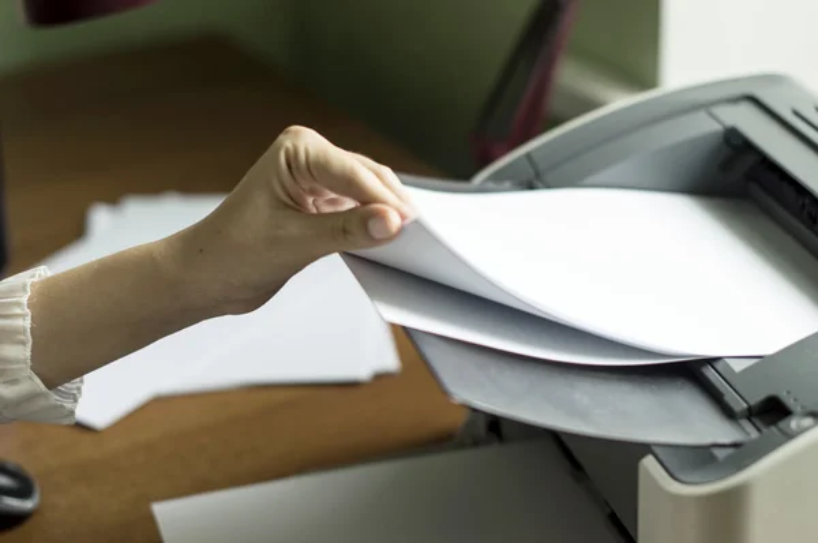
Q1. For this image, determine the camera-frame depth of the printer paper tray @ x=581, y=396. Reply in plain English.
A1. It's 116.9 cm away.

